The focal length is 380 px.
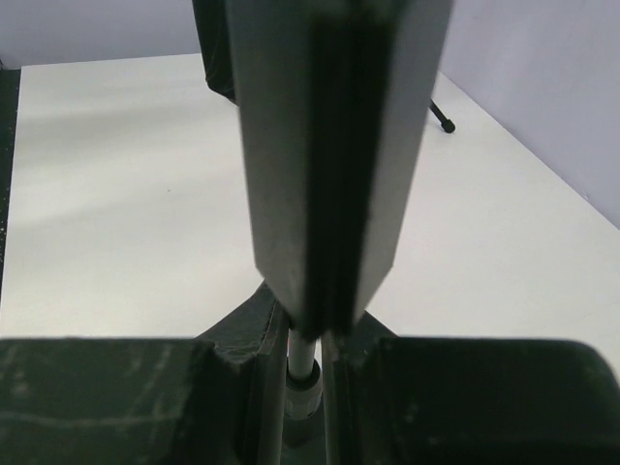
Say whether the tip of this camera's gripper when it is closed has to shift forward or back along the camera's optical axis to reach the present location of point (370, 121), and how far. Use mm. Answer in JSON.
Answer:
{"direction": "back", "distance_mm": 88}

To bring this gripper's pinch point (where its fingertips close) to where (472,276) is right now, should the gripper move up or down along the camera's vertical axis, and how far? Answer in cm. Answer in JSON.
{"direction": "down", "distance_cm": 3.1}

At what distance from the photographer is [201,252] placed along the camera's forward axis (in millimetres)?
395

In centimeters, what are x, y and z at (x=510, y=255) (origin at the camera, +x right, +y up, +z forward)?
(23.4, -2.7, 44.4)

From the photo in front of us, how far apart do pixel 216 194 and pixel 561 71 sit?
500mm

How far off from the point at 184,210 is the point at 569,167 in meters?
0.532

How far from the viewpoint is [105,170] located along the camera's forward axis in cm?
45.3

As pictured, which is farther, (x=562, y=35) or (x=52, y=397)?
(x=562, y=35)

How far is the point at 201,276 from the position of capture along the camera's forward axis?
37.7 centimetres

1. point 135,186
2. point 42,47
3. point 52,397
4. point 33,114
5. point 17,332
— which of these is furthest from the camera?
point 42,47

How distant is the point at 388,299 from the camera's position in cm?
38.5

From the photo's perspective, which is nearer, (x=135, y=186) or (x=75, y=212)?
(x=75, y=212)

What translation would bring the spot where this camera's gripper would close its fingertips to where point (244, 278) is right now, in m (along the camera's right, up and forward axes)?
(-0.064, -0.029, 0.231)

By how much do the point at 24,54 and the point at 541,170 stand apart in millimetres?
838

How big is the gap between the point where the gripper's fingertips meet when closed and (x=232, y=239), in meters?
0.274

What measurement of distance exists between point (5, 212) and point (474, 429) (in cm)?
51.5

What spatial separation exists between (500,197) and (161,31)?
628 mm

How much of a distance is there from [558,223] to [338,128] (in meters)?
0.532

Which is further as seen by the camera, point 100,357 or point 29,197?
point 29,197

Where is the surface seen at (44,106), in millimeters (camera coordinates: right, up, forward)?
(-369, 174, 518)

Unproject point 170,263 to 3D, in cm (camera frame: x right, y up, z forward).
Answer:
(-14.3, -3.1, 38.2)

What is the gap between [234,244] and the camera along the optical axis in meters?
0.406

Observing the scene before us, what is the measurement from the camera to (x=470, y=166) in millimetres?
544

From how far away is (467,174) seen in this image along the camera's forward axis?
0.532 m

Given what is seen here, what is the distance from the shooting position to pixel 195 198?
17.43 inches

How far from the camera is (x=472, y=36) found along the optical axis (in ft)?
2.112

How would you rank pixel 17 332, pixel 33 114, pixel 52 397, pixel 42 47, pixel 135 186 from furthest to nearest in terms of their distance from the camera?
pixel 42 47 → pixel 33 114 → pixel 135 186 → pixel 17 332 → pixel 52 397
